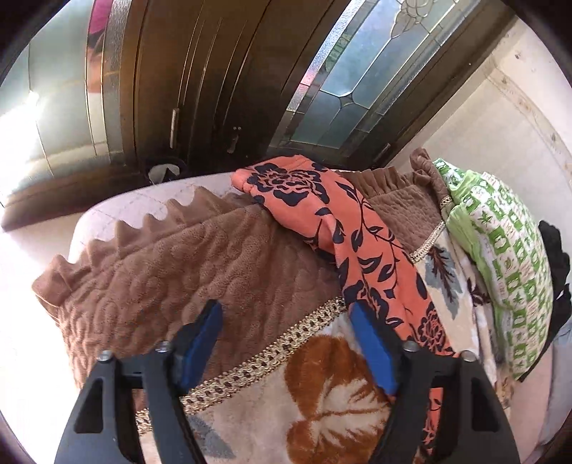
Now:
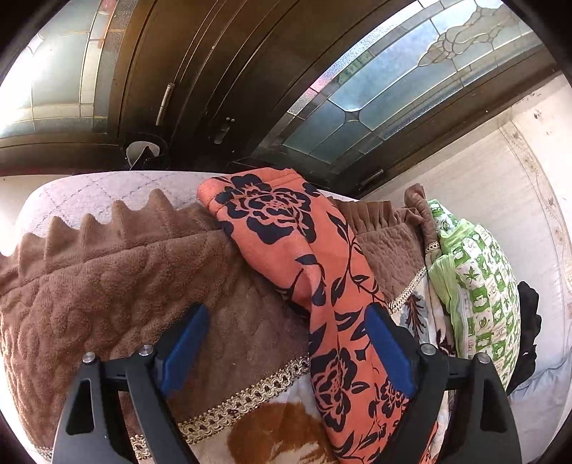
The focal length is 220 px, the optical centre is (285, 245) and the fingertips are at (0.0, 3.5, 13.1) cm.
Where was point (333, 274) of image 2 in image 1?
[350, 227]
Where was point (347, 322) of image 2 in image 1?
[371, 266]
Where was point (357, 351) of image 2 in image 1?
[386, 291]
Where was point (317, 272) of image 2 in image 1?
[333, 219]
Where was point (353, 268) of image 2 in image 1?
[367, 221]
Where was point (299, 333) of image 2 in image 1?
[331, 277]
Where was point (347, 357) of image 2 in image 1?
[377, 296]
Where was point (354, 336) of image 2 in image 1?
[380, 278]
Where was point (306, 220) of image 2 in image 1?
[319, 188]
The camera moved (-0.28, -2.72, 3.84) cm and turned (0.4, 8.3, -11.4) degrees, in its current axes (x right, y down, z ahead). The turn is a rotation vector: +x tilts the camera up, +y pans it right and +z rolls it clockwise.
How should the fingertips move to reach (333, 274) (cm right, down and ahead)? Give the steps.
Same point in image 1: (350, 227)
Lens distortion: small
Without the rotation = (350, 227) rotated by (-0.4, -8.3, 11.4) degrees = (319, 239)
Parallax in y = 239 - 274 = -35 px
Pixels from centre = 239 - 245 = -6 px
Depth = (focal length · move down - pixels from centre · move ahead) / parallax = (220 · (-2.72) - (-6) · 3.84) / (-35) = (-598.4 - (-23.04)) / (-35) = -575.36 / (-35) = 16.4 cm
Right of the camera = (x - centre x) · depth / focal length = (333 - 285) · 16.4 / 220 = 3.6 cm
Down from the camera = (y - centre y) · depth / focal length = (274 - 245) · 16.4 / 220 = 2.2 cm
Offset = (right, down, depth) - fingertips = (3.6, 2.2, 16.4) - (0.0, 3.5, 13.1) = (3.6, -1.3, 3.3) cm
Would closing now pinch that exact spot? no
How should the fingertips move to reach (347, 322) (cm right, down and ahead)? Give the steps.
Same point in image 1: (371, 266)
Lens distortion: too large to triangulate
Depth by eye ≈ 16.1 cm
Right of the camera ≈ 4.9 cm
Down from the camera ≈ 6.1 cm
Offset = (right, down, depth) - fingertips = (4.9, 6.1, 16.1) - (0.0, 3.5, 13.1) = (4.9, 2.6, 3.0) cm
Would closing now pinch that exact spot? no
